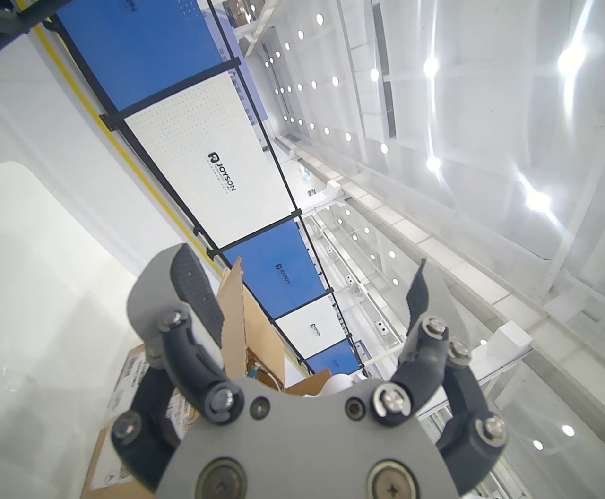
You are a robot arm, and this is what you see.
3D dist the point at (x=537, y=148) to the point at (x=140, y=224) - 5.5 m
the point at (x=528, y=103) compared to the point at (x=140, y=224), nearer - The point at (x=140, y=224)
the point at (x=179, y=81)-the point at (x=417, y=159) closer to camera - The point at (x=179, y=81)
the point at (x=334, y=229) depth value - 8.6 m
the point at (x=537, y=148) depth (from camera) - 3.4 m
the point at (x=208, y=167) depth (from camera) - 2.1 m
